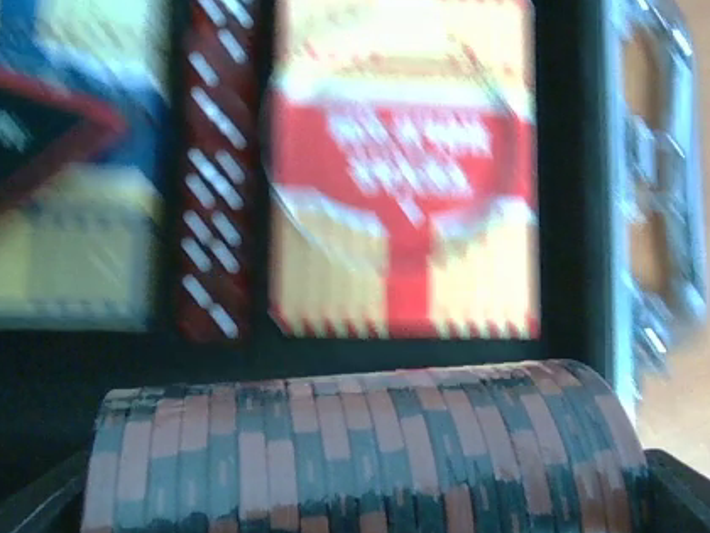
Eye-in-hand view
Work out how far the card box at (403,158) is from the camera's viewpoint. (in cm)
16.1 centimeters
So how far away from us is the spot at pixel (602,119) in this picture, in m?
0.169 meters
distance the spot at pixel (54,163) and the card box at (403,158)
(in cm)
8.2 centimeters
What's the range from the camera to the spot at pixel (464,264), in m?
0.164 meters
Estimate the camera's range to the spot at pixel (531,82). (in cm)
17.3 centimeters
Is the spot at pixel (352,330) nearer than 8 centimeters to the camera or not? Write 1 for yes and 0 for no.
0
